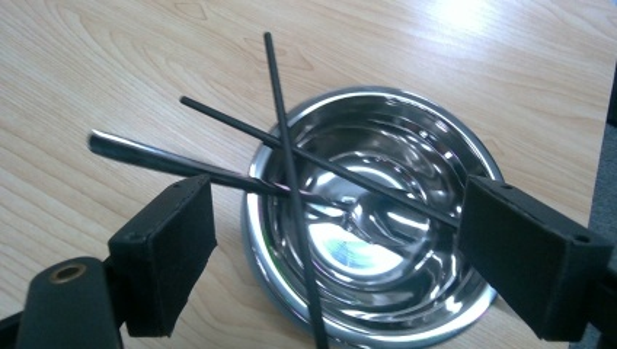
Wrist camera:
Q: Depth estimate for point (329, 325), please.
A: 0.138 meters
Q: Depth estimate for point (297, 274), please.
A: 0.155 meters
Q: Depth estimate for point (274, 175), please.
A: 0.166 meters
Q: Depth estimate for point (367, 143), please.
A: 0.202 meters
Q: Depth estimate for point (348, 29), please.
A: 0.264 meters
